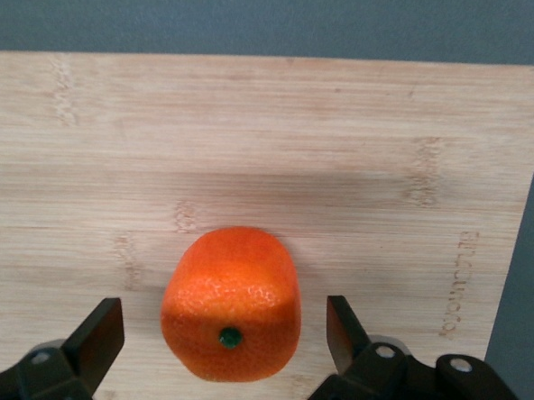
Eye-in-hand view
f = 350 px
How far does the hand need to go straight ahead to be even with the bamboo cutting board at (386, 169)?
0.8 inches.

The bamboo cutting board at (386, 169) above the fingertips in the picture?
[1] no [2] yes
[2]

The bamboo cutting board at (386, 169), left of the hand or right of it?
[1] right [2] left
[1]

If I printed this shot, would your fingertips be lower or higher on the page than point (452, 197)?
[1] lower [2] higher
[1]

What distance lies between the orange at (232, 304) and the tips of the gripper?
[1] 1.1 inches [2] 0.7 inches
[1]

